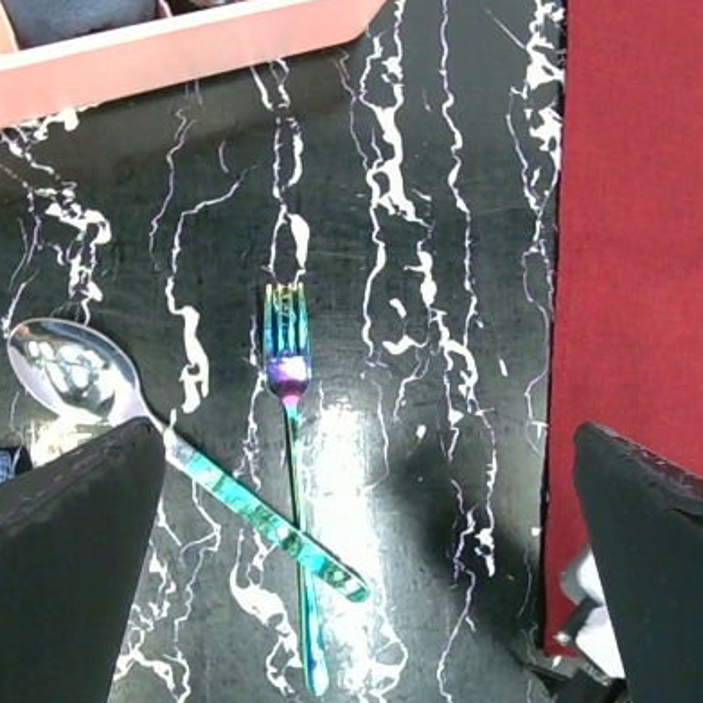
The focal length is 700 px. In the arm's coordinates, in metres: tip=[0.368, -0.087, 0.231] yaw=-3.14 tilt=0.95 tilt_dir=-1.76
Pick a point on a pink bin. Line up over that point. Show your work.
Pink bin: pixel (128, 63)
Where the gripper would land: (263, 407)
Error right in the picture ≈ -0.067 m
Error up in the picture ≈ 0.146 m
Picture right, in the arm's axes = (cos(yaw), sin(yaw)) = (cos(-3.14), sin(-3.14)) = (-1.000, -0.002)
Picture up, in the arm's axes = (-sin(yaw), cos(yaw)) = (0.002, -1.000)
Move = error right × picture right + error up × picture up = -0.067 × (-1.000, -0.002) + 0.146 × (0.002, -1.000) = (0.067, -0.146) m
Goal = tip + move = (0.368, -0.087) + (0.067, -0.146) = (0.435, -0.233) m
Distance to move = √(0.067² + (-0.146)²) = 0.161 m
Lined up before the move (within 0.02 m)? 0.161 ≥ 0.02, so no
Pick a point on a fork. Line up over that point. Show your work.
Fork: pixel (290, 468)
Where the gripper would land: (263, 407)
Error right in the picture ≈ 0.015 m
Error up in the picture ≈ -0.032 m
Picture right, in the arm's axes = (cos(yaw), sin(yaw)) = (cos(-3.14), sin(-3.14)) = (-1.000, -0.002)
Picture up, in the arm's axes = (-sin(yaw), cos(yaw)) = (0.002, -1.000)
Move = error right × picture right + error up × picture up = 0.015 × (-1.000, -0.002) + (-0.032) × (0.002, -1.000) = (-0.015, 0.032) m
Goal = tip + move = (0.368, -0.087) + (-0.015, 0.032) = (0.353, -0.055) m
Distance to move = √((-0.015)² + 0.032²) = 0.035 m
Lined up before the move (within 0.02 m)? 0.035 ≥ 0.02, so no
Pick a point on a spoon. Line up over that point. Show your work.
Spoon: pixel (74, 374)
Where the gripper would land: (263, 407)
Error right in the picture ≈ -0.087 m
Error up in the picture ≈ 0.014 m
Picture right, in the arm's axes = (cos(yaw), sin(yaw)) = (cos(-3.14), sin(-3.14)) = (-1.000, -0.002)
Picture up, in the arm's axes = (-sin(yaw), cos(yaw)) = (0.002, -1.000)
Move = error right × picture right + error up × picture up = -0.087 × (-1.000, -0.002) + 0.014 × (0.002, -1.000) = (0.087, -0.014) m
Goal = tip + move = (0.368, -0.087) + (0.087, -0.014) = (0.455, -0.101) m
Distance to move = √(0.087² + (-0.014)²) = 0.088 m
Lined up before the move (within 0.02 m)? 0.088 ≥ 0.02, so no
